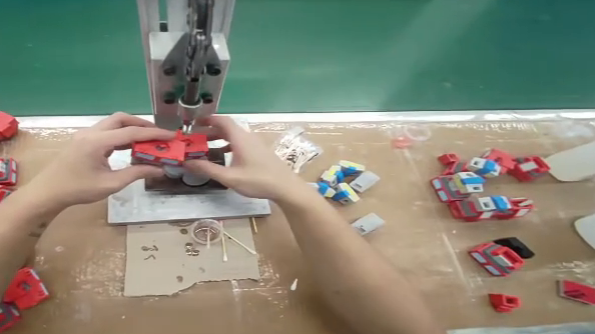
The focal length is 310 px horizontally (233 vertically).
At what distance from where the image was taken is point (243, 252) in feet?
1.195

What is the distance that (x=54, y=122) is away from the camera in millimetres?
383

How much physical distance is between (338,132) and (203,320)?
39.7 centimetres

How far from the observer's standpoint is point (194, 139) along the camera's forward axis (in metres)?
0.324

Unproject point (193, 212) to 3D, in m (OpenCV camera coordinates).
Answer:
(-0.125, 0.073, 0.365)

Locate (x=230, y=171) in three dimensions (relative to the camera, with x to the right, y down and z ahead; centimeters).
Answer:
(-6.5, 0.5, 30.4)

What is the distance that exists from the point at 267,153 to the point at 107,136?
0.151m

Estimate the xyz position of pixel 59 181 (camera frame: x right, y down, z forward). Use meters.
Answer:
(-0.188, 0.012, 0.210)

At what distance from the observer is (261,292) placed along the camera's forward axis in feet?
1.145

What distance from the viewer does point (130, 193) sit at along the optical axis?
34.4 centimetres

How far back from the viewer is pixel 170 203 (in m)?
0.358

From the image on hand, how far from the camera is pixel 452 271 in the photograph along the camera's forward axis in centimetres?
45.8

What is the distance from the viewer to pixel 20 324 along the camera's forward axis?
0.238 meters

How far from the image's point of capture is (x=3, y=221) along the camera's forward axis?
0.187 metres

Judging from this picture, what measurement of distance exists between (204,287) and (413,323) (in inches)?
7.79

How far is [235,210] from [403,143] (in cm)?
30.6
